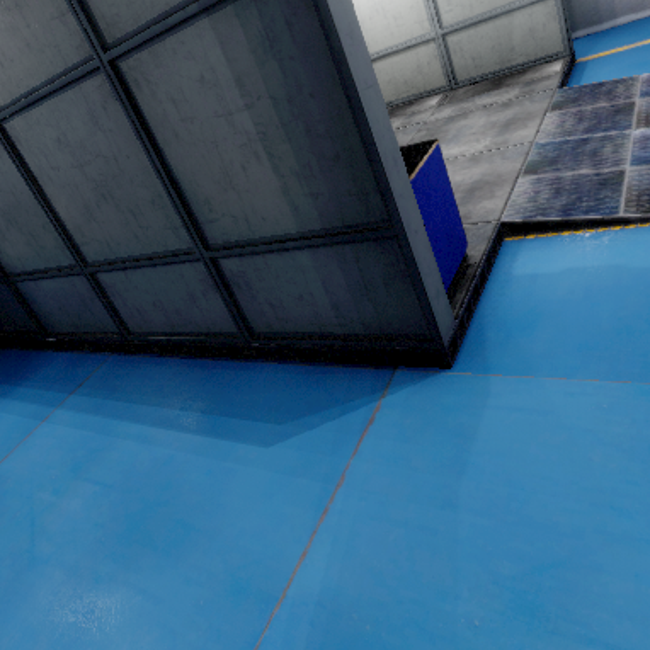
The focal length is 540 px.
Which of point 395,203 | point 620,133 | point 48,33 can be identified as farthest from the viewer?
point 620,133

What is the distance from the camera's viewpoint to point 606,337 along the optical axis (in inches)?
168

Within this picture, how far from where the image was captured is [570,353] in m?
4.27

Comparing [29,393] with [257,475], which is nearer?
[257,475]

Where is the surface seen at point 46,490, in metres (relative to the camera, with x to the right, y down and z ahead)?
(-2.66, 1.57, 4.99)

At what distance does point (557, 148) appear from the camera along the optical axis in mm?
6760

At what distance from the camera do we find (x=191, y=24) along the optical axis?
354 cm

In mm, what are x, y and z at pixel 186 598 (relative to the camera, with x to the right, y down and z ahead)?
(-921, 1750, 3600)

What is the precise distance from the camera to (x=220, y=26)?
137 inches

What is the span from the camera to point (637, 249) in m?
4.99

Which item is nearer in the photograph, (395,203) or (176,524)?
(395,203)

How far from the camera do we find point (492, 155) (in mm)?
7207

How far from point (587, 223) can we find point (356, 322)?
2.46m

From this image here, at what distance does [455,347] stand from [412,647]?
7.52ft

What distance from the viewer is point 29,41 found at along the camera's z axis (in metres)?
4.22

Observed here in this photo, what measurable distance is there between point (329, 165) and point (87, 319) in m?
4.45

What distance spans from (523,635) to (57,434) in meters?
4.81

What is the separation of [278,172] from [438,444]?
88.9 inches

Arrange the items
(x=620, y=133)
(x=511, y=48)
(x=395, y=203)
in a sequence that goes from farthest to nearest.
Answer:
(x=511, y=48), (x=620, y=133), (x=395, y=203)

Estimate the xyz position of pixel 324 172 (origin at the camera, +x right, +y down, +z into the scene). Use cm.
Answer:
(-2, -111, 390)

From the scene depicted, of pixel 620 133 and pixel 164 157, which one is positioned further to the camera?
pixel 620 133

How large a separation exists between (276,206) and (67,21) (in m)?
2.27

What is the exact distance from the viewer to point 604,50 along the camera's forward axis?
975 cm
